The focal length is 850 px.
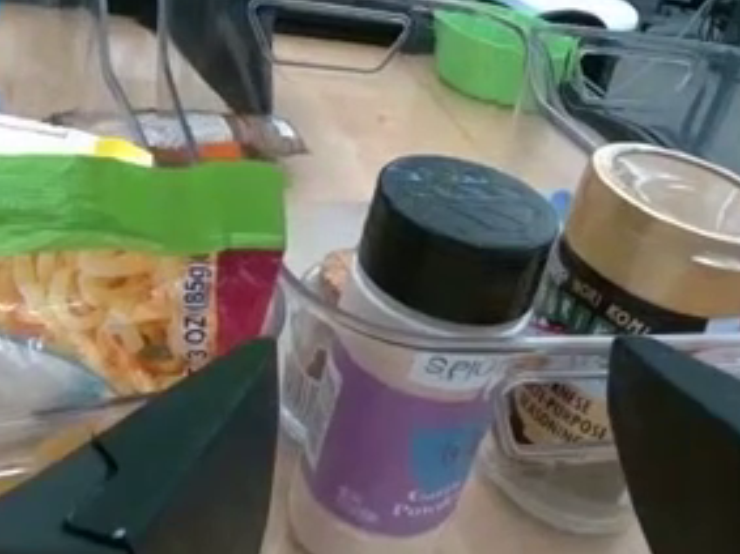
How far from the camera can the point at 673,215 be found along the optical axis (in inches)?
9.14

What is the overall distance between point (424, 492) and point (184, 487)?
15.9 cm

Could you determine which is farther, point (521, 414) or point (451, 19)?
point (451, 19)

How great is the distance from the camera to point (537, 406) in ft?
0.84

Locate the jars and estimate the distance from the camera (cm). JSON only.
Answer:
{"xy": [451, 364], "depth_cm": 19.5}

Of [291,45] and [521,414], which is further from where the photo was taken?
[291,45]

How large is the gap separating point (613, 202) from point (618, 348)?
130mm

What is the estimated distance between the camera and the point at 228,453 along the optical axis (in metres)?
0.08

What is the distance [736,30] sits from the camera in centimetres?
277.1

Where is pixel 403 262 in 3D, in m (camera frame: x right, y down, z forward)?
(0.008, -0.004, 0.191)

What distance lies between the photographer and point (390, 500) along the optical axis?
0.22 meters

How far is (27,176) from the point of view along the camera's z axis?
12.8cm

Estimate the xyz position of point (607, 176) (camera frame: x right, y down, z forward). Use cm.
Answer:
(6.6, -2.8, 23.2)

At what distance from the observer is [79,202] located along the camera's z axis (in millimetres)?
132

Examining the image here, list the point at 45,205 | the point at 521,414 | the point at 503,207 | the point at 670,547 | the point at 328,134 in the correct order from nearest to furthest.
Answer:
the point at 670,547
the point at 45,205
the point at 503,207
the point at 521,414
the point at 328,134

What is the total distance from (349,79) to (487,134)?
0.352 feet

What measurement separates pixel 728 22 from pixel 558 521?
2.93 m

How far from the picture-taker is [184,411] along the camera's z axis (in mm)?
82
